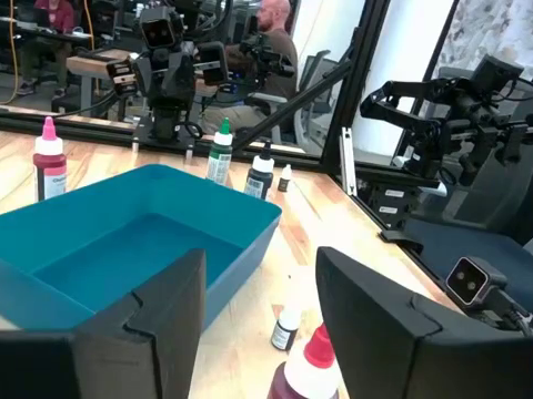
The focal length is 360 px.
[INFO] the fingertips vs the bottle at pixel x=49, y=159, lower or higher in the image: lower
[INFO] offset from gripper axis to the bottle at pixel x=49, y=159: 7.7 in left; 1.0 in down
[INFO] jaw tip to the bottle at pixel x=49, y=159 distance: 12.8 in
